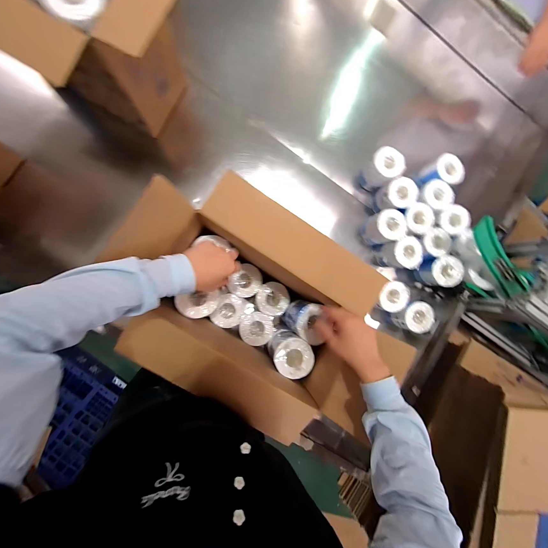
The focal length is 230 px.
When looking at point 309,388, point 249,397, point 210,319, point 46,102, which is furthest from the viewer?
point 46,102

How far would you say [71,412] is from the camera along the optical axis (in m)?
1.125

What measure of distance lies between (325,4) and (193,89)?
0.722m

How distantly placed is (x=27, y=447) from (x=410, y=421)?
429 millimetres

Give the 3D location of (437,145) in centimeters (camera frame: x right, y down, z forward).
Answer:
(90.5, -71.0, 129.2)

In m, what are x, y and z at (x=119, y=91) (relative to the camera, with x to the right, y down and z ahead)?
(-0.364, -0.431, 0.550)

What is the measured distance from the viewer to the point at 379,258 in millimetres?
804

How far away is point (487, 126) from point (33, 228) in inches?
72.54

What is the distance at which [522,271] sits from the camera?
723mm

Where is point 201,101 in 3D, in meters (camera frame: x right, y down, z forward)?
(-0.235, -0.555, 0.753)

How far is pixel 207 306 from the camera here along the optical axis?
525 millimetres

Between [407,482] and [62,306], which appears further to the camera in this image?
[407,482]

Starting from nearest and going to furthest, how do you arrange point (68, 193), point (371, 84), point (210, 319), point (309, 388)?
point (309, 388) < point (210, 319) < point (68, 193) < point (371, 84)

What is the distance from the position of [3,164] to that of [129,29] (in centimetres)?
57.5

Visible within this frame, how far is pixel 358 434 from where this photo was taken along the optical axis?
41.8 cm

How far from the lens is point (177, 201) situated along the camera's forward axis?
0.400 m

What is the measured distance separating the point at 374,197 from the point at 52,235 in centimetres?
114.4

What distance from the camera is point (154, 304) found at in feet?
1.038

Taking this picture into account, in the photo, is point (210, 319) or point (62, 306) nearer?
point (62, 306)

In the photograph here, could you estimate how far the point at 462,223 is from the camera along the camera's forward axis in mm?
741

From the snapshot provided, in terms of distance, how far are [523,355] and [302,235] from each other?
107.3 centimetres

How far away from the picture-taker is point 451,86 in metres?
0.982

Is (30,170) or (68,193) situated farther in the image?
(68,193)
